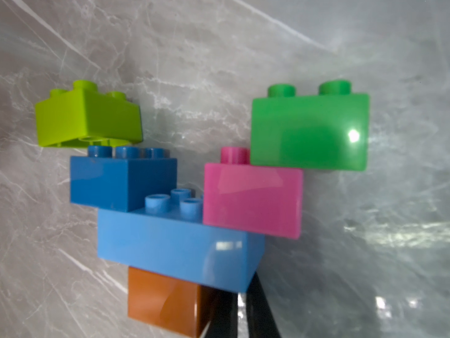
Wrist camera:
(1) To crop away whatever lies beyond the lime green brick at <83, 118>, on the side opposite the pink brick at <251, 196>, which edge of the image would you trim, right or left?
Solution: left
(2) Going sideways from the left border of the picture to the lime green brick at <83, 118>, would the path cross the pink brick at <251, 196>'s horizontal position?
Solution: no
